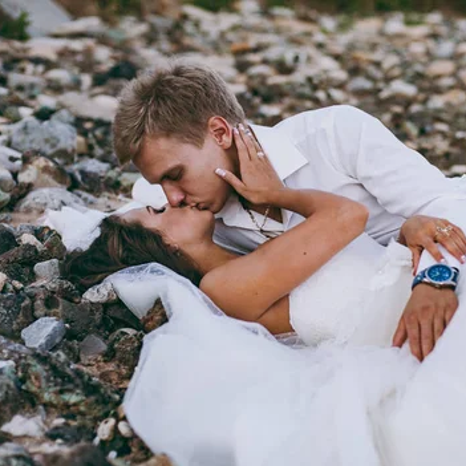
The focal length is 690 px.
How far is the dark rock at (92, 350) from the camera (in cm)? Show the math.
Endpoints: (92, 334), (92, 362)
Physical span ≈ 10.5 cm
Span in pixels = 362 − 334 = 28 px
Distance = focal length × physical span / span in pixels = 690 × 10.5 / 28 = 258.8 cm
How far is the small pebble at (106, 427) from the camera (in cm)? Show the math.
Endpoints: (107, 418), (107, 441)
Physical span ≈ 7.2 cm
Span in pixels = 441 − 418 = 23 px
Distance = focal length × physical span / span in pixels = 690 × 7.2 / 23 = 216.0 cm
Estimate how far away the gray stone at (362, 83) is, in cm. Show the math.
Endpoints: (346, 86), (373, 83)
Physical span ≈ 25.2 cm
Span in pixels = √((373 − 346)² + (86 − 83)²) = 27 px
Distance = focal length × physical span / span in pixels = 690 × 25.2 / 27 = 644.0 cm
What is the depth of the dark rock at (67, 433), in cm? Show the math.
Endpoints: (47, 431), (94, 435)
Physical span ≈ 14.7 cm
Span in pixels = √((94 − 47)² + (435 − 431)²) = 47 px
Distance = focal length × physical span / span in pixels = 690 × 14.7 / 47 = 215.8 cm
